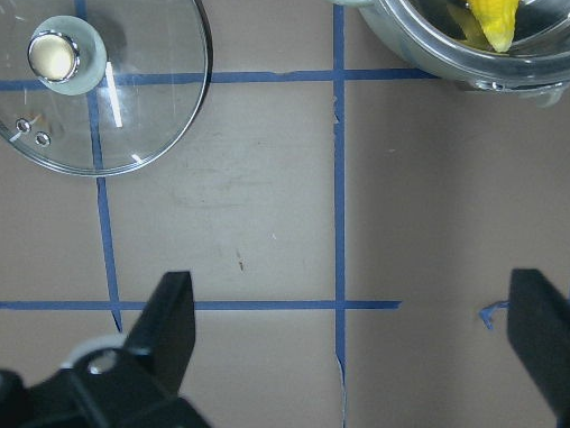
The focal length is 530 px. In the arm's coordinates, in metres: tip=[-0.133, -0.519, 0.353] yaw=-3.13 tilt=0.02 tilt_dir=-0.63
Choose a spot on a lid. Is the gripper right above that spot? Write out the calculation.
Lid: at (125, 102)
Going straight down, the gripper lands at: (338, 126)
Offset right in the image ≈ -0.205 m
Offset up in the image ≈ 0.026 m
Image right, in the arm's axes = (cos(yaw), sin(yaw)) = (cos(-3.13), sin(-3.13)) = (-1.000, -0.012)
Image up, in the arm's axes = (-sin(yaw), cos(yaw)) = (0.012, -1.000)
Move = offset right × image right + offset up × image up = -0.205 × (-1.000, -0.012) + 0.026 × (0.012, -1.000) = (0.205, -0.024) m
Target = tip + move = (-0.133, -0.519) + (0.205, -0.024) = (0.072, -0.543) m
Distance to move = √(0.205² + (-0.024)²) = 0.206 m
Lined up (within 0.02 m)? 0.206 ≥ 0.02, so no
